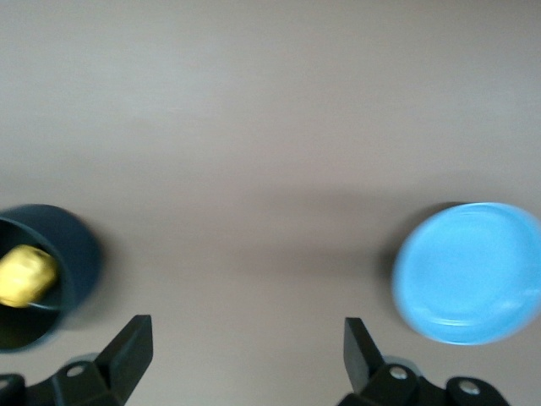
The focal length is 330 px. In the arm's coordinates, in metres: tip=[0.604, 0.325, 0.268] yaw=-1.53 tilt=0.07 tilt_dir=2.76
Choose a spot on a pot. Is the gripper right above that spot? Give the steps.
Pot: pixel (78, 254)
Going straight down, the gripper lands at: (267, 213)
Offset right in the picture ≈ -0.230 m
Offset up in the picture ≈ -0.040 m
Picture right, in the arm's axes = (cos(yaw), sin(yaw)) = (cos(-1.53), sin(-1.53)) = (0.041, -0.999)
Picture up, in the arm's axes = (-sin(yaw), cos(yaw)) = (0.999, 0.041)
Move = offset right × picture right + offset up × picture up = -0.230 × (0.041, -0.999) + (-0.040) × (0.999, 0.041) = (-0.049, 0.228) m
New position = tip + move = (0.604, 0.325) + (-0.049, 0.228) = (0.555, 0.553) m
Length of the move = √((-0.049)² + 0.228²) = 0.233 m
Lined up (within 0.02 m)? 0.233 ≥ 0.02, so no
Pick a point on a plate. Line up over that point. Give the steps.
Plate: pixel (469, 273)
Going straight down, the gripper lands at: (267, 213)
Offset right in the picture ≈ 0.275 m
Offset up in the picture ≈ -0.086 m
Picture right, in the arm's axes = (cos(yaw), sin(yaw)) = (cos(-1.53), sin(-1.53)) = (0.041, -0.999)
Picture up, in the arm's axes = (-sin(yaw), cos(yaw)) = (0.999, 0.041)
Move = offset right × picture right + offset up × picture up = 0.275 × (0.041, -0.999) + (-0.086) × (0.999, 0.041) = (-0.075, -0.278) m
New position = tip + move = (0.604, 0.325) + (-0.075, -0.278) = (0.529, 0.047) m
Length of the move = √((-0.075)² + (-0.278)²) = 0.288 m
Lined up before moving (within 0.02 m)? 0.288 ≥ 0.02, so no
